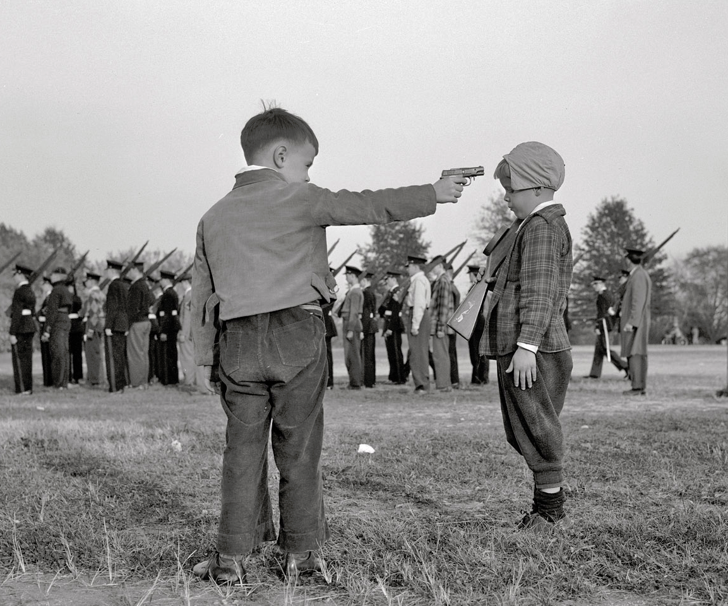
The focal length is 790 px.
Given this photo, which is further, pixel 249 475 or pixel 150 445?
pixel 150 445

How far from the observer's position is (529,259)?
3766mm

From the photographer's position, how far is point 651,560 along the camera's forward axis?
3.27m

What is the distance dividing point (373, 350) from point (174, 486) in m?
10.4

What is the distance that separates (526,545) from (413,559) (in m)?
0.52

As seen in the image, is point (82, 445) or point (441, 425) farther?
point (441, 425)

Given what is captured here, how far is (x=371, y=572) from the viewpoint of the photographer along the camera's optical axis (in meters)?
3.21

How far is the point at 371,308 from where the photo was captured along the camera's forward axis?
51.8 feet

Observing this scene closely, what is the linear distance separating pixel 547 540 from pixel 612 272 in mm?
67739

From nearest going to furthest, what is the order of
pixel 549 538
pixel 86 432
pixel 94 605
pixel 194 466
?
1. pixel 94 605
2. pixel 549 538
3. pixel 194 466
4. pixel 86 432

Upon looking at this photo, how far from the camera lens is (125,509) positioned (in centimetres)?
446

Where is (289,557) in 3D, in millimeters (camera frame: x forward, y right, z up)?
(3273, -310, -1057)

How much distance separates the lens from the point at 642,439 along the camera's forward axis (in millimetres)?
6891

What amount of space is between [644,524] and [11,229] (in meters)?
75.9

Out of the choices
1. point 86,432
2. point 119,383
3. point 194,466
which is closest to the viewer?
point 194,466

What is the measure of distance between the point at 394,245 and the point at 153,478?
57.6m

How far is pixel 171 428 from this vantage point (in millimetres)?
7738

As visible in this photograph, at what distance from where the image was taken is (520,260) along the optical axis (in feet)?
12.7

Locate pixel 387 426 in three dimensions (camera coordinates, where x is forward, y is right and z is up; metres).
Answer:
(8.53, 0.25, -1.34)

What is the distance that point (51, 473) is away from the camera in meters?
5.53

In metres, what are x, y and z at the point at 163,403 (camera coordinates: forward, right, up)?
(11.80, -3.01, -1.51)

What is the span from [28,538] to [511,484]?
111 inches

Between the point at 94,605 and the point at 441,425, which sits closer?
the point at 94,605
